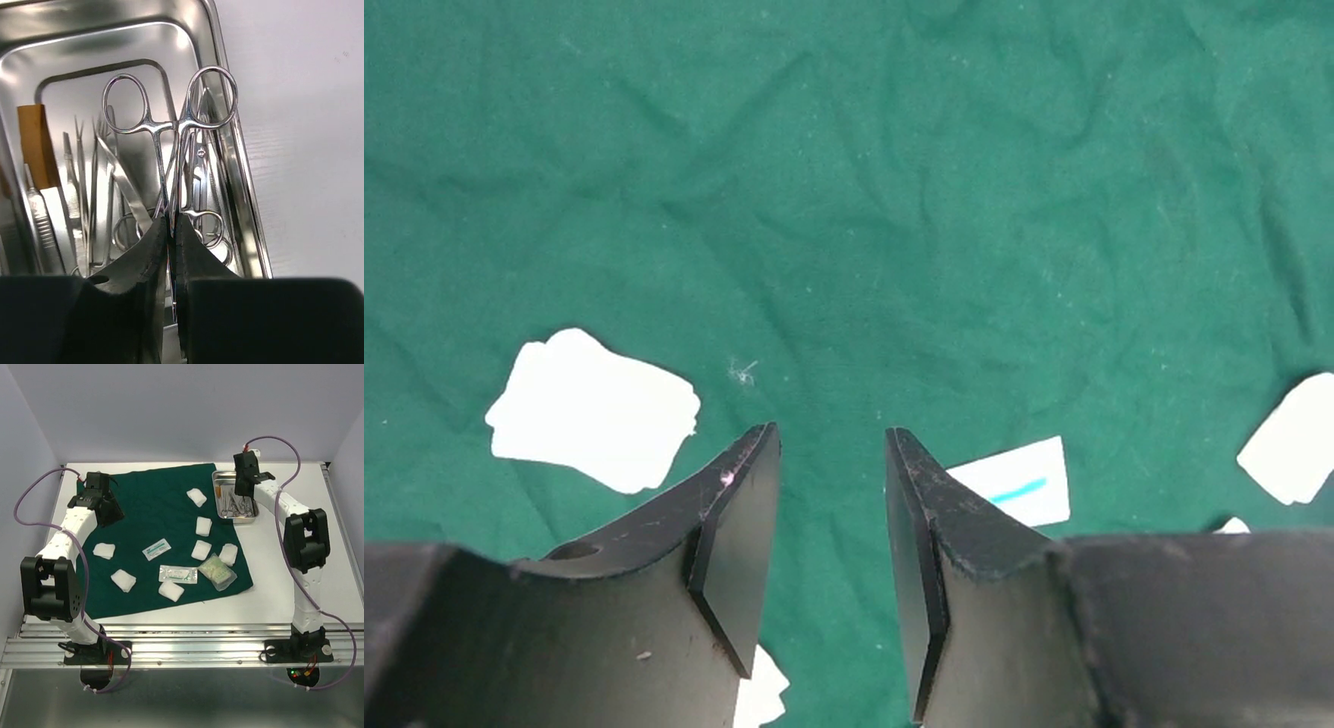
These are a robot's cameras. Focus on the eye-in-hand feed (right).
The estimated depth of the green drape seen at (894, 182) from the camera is 0.251 m.
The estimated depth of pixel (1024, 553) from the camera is 0.072 m.
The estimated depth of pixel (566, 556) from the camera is 0.072 m.
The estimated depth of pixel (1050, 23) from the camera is 0.247 m.
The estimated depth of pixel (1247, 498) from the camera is 0.342 m.
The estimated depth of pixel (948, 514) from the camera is 0.088 m.
